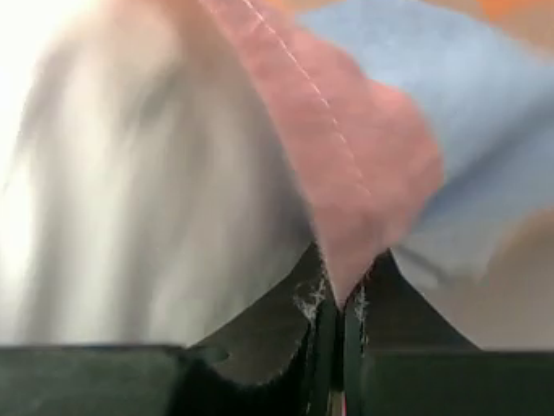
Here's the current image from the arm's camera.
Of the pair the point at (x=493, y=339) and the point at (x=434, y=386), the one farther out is the point at (x=493, y=339).
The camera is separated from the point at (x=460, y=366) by 0.033 meters.
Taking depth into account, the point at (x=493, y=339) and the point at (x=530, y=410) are 0.360 meters apart.
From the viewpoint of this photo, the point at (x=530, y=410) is 0.032 meters away.
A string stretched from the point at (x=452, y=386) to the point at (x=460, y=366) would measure 0.001 meters.
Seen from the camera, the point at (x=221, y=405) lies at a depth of 0.044 meters.
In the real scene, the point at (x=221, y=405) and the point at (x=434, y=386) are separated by 0.016 meters, point to point.
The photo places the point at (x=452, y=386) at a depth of 0.033 meters.
